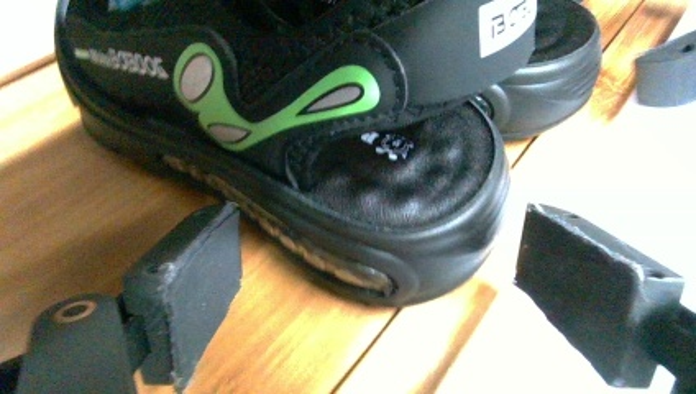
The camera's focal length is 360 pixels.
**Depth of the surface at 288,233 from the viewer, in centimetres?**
9 cm

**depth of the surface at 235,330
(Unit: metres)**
0.11 m

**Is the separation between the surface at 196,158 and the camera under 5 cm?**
Nope

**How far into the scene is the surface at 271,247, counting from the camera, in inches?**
5 in

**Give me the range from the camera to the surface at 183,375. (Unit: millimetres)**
68 mm

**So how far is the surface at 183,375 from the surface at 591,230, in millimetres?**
86 mm

